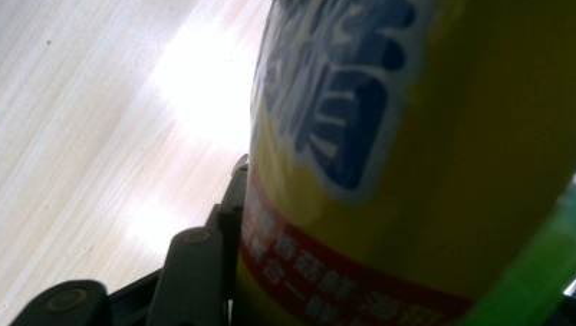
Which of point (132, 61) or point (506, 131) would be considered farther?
point (132, 61)

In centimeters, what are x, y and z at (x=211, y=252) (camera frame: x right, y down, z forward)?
(-1.8, 2.2, 7.5)

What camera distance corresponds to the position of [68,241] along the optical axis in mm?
244

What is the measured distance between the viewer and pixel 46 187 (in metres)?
0.201

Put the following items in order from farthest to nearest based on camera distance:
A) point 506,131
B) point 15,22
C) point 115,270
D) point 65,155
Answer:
point 115,270, point 65,155, point 15,22, point 506,131

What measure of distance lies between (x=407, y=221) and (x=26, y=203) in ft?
0.777

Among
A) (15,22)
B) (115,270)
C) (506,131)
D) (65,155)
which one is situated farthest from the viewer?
(115,270)

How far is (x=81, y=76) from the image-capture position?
181mm

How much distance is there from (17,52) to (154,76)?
0.267ft

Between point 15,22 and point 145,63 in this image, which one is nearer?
point 15,22

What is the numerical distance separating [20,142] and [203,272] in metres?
0.172

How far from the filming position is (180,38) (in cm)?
22.3

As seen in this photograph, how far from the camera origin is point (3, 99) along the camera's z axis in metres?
0.157

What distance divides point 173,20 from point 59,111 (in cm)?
9.1

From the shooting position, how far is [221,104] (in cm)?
30.9

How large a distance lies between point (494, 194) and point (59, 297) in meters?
0.082

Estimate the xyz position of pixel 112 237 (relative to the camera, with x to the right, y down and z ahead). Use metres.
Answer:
(-0.163, 0.069, 0.287)

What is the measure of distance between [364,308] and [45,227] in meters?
0.247

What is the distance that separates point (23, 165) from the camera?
18.2 cm

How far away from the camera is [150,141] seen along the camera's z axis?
25.6cm

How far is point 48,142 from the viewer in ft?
0.611

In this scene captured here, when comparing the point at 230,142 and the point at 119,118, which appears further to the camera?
the point at 230,142

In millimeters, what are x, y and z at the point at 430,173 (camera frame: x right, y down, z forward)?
(22, 2, 49)
